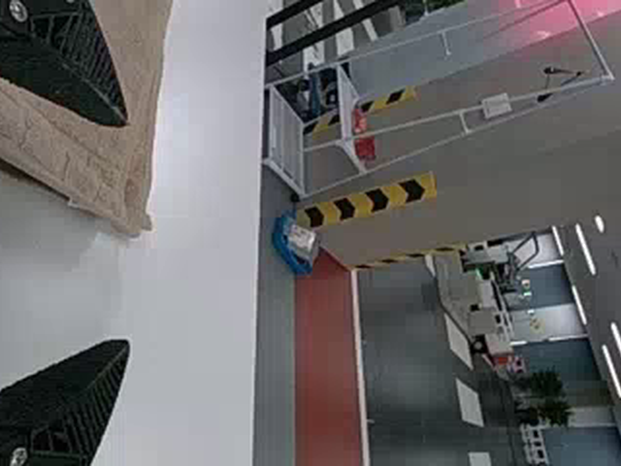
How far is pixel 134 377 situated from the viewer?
0.29 metres

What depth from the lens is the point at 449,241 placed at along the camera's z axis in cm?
266.5

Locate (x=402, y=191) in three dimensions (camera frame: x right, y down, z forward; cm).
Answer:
(47.7, -21.7, 221.3)

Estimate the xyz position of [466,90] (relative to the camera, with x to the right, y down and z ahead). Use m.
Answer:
(0.831, -0.762, 2.269)

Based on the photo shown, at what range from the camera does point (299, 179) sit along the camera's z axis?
244.4 cm

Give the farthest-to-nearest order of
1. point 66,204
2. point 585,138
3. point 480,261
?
point 480,261 > point 585,138 > point 66,204

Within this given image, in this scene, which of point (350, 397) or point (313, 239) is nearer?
point (313, 239)

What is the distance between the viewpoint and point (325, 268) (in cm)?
273.9

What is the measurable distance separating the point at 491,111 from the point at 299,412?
176.7cm

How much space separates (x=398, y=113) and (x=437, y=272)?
4592mm

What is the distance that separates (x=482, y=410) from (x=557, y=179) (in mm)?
6427

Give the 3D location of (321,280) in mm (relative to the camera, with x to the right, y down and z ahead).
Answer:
(63, 298, 2656)

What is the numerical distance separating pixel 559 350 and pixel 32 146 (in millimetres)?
14262

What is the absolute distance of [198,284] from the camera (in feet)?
1.21

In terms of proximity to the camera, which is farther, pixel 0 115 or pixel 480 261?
pixel 480 261

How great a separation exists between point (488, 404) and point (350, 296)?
21.658 ft

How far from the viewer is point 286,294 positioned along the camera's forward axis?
2196mm

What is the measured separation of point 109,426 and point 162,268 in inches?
4.67

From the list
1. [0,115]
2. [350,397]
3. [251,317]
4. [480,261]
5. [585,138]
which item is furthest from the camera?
[480,261]

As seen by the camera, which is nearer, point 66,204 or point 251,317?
point 66,204

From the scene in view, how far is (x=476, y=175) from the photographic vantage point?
80.53 inches

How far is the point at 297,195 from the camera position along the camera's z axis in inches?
97.51

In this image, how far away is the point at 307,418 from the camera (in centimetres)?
211.3
